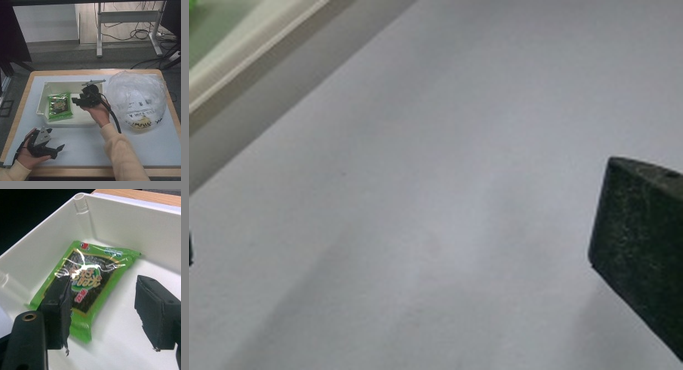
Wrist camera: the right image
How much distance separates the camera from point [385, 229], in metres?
About 0.139 metres.

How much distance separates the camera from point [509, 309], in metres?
About 0.129 metres.

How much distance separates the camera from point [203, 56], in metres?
About 0.170 metres.

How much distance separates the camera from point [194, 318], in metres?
About 0.122 metres.

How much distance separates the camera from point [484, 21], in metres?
About 0.184 metres.

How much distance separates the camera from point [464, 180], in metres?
About 0.148 metres.

